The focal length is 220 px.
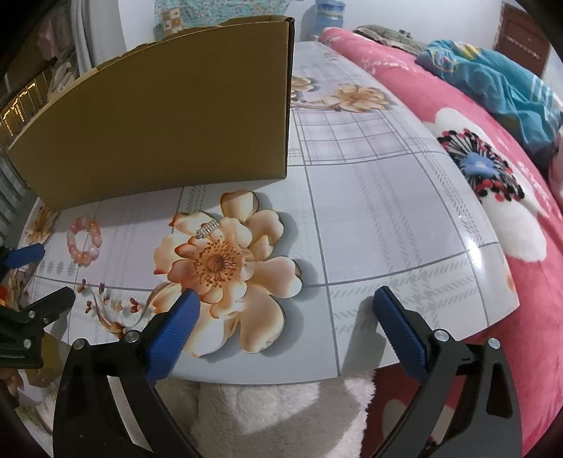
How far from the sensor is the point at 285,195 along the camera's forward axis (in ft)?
0.51

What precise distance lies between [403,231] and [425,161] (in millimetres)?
88

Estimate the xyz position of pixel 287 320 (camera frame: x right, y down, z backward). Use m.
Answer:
(-0.001, 0.048, -0.112)

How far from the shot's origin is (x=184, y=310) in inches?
3.54

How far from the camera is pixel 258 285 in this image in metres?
0.12

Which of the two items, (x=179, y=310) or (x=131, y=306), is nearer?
(x=179, y=310)

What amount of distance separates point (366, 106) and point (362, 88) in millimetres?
61

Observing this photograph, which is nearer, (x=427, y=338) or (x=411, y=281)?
(x=427, y=338)

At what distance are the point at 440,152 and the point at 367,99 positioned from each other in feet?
0.42

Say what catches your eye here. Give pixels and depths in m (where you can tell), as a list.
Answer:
- cardboard box [169, 116]: 0.109 m
- small silver ring [208, 228]
- pink flowered blanket [493, 176]

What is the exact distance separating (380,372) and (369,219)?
0.10 meters

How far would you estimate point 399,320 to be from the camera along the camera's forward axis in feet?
0.26

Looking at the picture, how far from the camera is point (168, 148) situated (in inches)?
5.17

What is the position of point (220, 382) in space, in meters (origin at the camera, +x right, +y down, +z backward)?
(-0.037, 0.081, -0.092)

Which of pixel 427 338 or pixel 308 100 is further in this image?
pixel 308 100

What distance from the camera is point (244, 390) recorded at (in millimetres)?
93

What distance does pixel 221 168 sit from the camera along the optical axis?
0.16 m

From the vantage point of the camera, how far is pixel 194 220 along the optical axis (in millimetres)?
144
